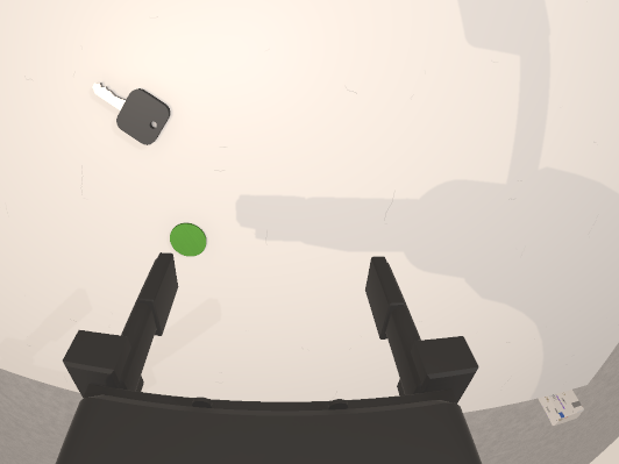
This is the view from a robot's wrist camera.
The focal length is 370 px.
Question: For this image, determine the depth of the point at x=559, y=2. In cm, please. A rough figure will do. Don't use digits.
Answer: Fifteen centimetres.

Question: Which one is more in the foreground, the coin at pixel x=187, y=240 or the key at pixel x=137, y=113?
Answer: The key.

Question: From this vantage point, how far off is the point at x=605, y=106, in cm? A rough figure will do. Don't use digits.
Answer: Eighteen centimetres.

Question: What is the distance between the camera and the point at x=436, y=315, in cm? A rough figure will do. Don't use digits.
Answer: Twenty-six centimetres.

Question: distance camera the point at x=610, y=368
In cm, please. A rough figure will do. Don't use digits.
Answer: One hundred eighty-four centimetres.

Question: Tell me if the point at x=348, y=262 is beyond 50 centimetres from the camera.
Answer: No.

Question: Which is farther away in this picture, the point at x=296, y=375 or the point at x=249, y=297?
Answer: The point at x=296, y=375.

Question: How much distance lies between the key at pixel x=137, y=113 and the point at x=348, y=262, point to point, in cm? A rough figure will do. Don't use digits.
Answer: Fifteen centimetres.

